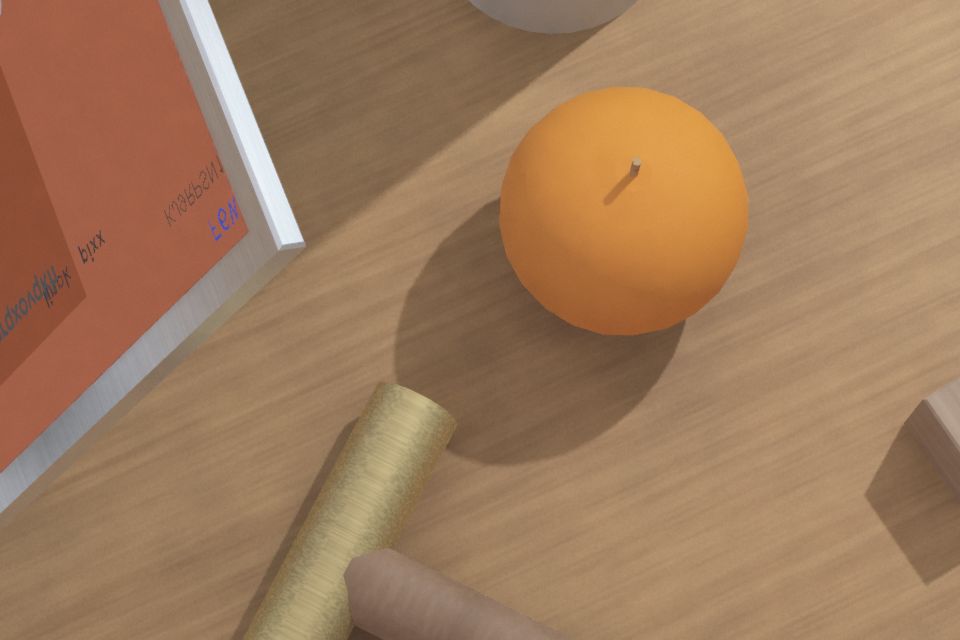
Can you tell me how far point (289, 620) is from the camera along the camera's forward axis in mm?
733

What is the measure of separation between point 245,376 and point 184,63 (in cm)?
18.6

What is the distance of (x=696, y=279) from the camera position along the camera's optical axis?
0.739 m

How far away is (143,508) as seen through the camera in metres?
0.767

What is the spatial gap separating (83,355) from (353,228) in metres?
0.148

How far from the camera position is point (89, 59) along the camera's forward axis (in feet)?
2.107

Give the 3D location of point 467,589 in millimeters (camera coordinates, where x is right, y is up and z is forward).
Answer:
(-4, -78, 744)

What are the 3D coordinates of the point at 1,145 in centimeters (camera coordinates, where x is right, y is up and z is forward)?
(-12.7, 4.6, 68.3)

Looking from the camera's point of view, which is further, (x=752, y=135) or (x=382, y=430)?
(x=752, y=135)

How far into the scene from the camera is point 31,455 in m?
0.696

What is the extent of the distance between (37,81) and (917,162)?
11.40 inches

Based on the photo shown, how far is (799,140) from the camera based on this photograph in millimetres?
807

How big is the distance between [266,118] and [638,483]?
0.163m

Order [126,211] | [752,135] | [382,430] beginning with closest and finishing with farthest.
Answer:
[126,211], [382,430], [752,135]

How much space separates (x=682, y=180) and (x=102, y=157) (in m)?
0.176

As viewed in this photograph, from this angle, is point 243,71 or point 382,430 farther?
point 243,71

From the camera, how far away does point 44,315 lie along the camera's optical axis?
678mm

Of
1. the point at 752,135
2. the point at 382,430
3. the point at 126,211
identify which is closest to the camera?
the point at 126,211

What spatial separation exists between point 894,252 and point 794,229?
32mm

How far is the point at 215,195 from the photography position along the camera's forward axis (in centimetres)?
60.8

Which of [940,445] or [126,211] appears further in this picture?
[940,445]

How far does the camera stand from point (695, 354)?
30.95 inches

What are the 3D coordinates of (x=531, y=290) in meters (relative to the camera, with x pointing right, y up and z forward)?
(0.015, 0.009, 0.756)
